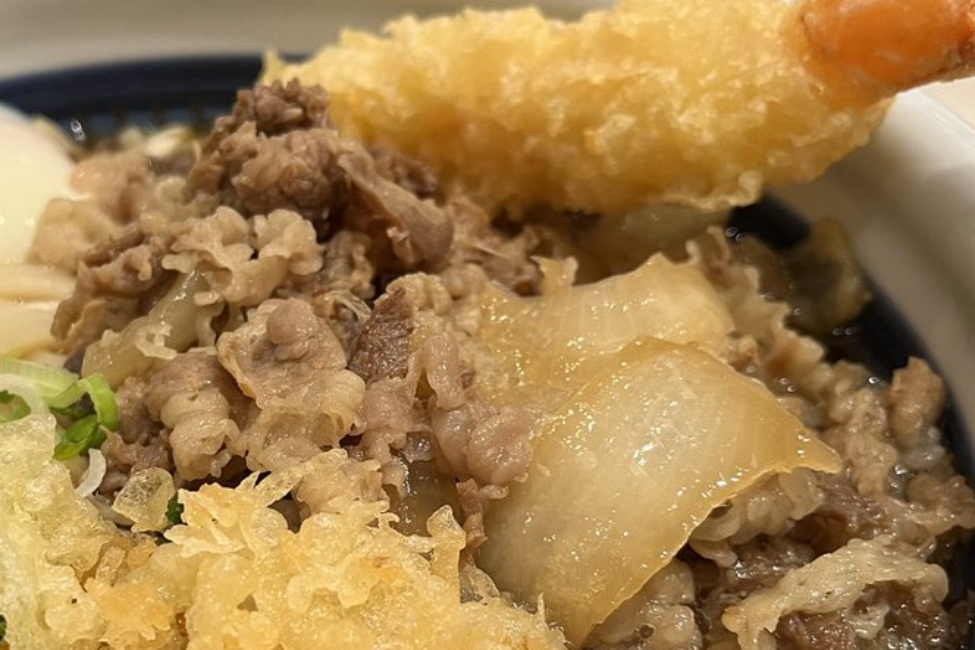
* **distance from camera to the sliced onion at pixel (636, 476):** 7.5 in
